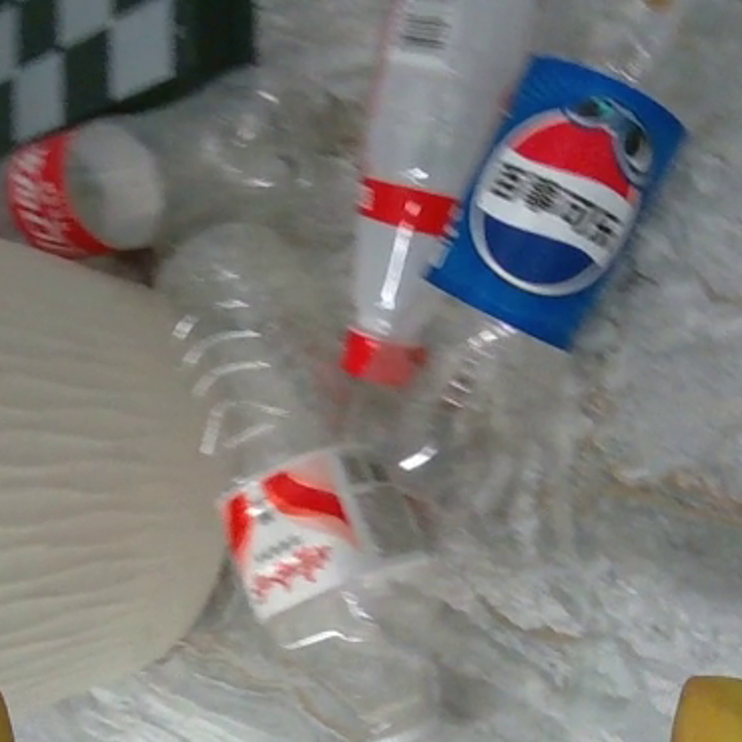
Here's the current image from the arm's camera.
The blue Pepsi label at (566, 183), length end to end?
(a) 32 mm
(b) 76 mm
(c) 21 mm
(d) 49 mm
b
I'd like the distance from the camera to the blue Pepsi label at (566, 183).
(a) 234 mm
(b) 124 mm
a
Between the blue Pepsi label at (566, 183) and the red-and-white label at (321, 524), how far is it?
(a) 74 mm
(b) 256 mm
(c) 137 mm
c
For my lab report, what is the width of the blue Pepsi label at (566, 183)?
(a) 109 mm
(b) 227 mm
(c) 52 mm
c
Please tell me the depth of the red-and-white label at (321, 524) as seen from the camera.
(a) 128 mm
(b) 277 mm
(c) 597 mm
b
